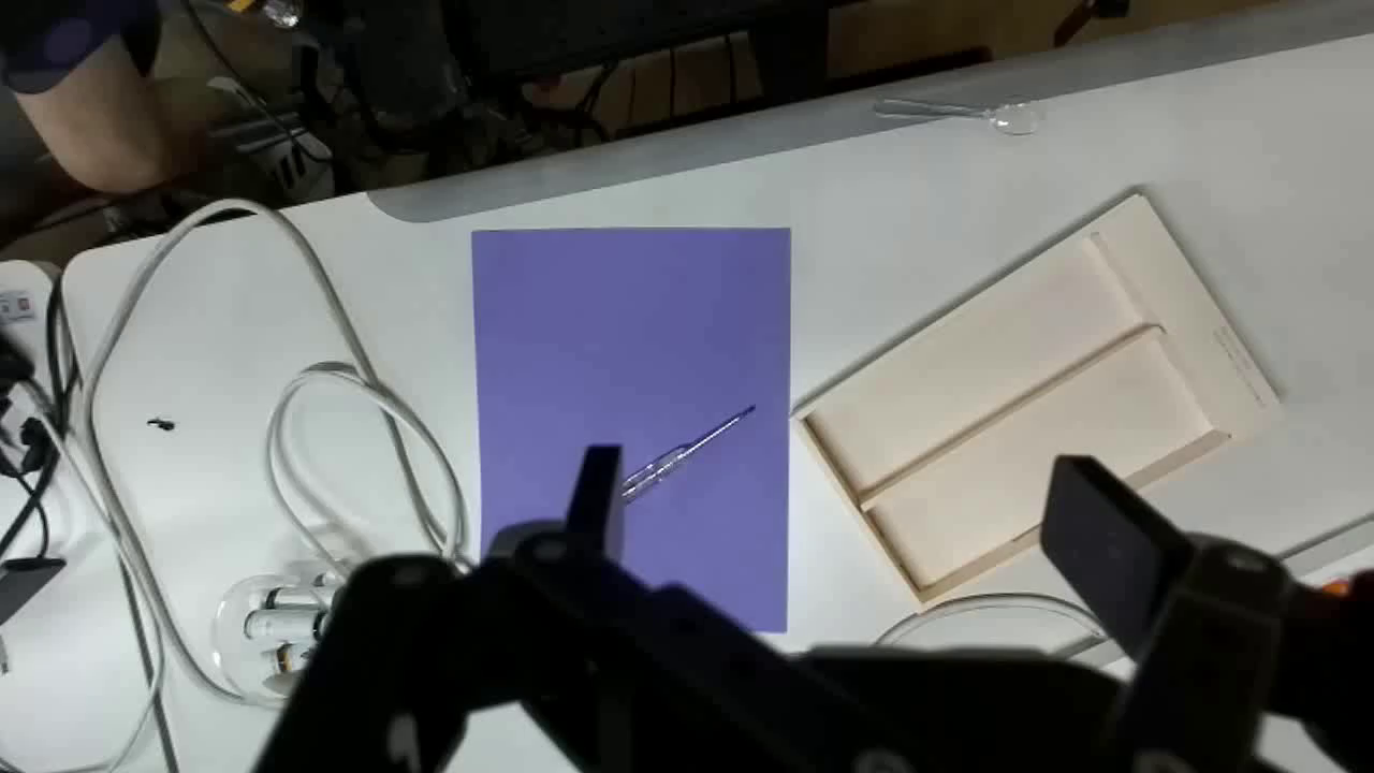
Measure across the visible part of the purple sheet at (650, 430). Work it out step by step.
Actual size ~ 25.6 cm
Edge pixels: (480, 430), (787, 430)
Size in pixels = 787 - 480 = 307 px
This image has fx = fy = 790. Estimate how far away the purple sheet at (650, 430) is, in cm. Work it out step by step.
Distance = focal length * actual size / size in pixels = 790 * 25.6 / 307 = 65.9 cm
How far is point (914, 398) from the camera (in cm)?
60.1
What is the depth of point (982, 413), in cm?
59.5
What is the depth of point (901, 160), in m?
0.583
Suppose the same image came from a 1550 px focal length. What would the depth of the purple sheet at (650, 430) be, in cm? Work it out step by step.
Distance = focal length * actual size / size in pixels = 1550 * 25.6 / 307 = 129.3 cm
